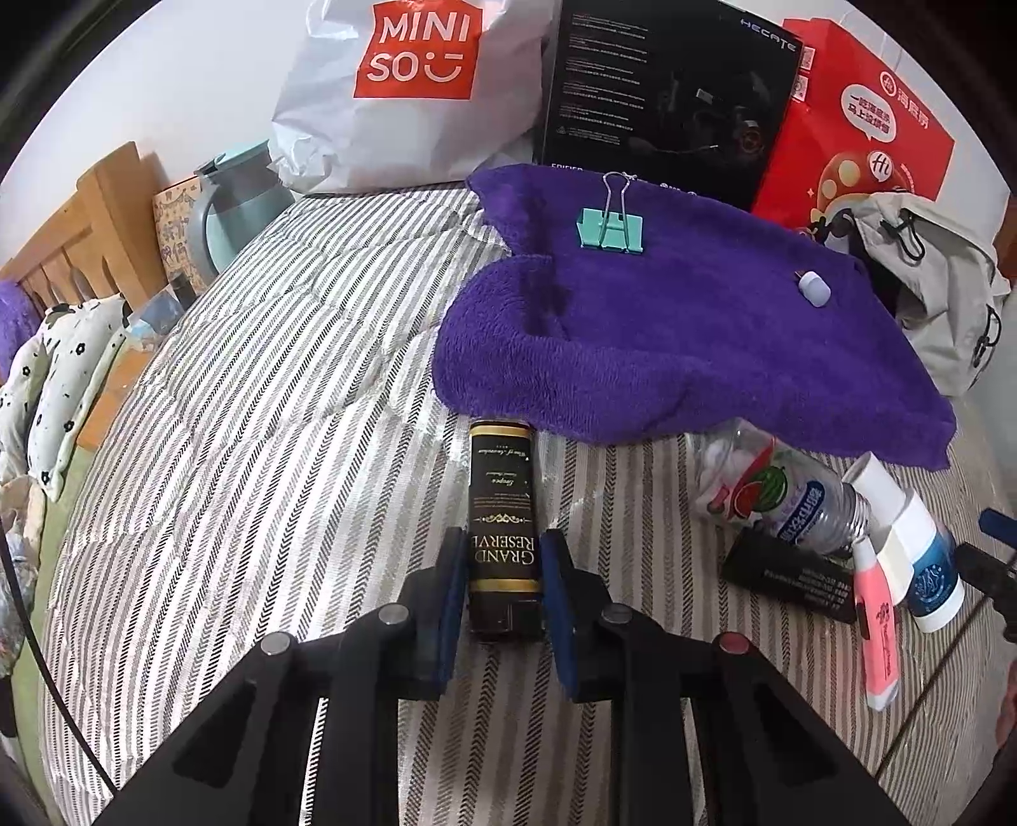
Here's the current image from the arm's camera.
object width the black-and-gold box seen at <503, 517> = 21mm
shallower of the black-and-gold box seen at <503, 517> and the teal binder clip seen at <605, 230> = the black-and-gold box
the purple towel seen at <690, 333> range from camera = 184mm
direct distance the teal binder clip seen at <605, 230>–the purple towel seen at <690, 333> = 90mm
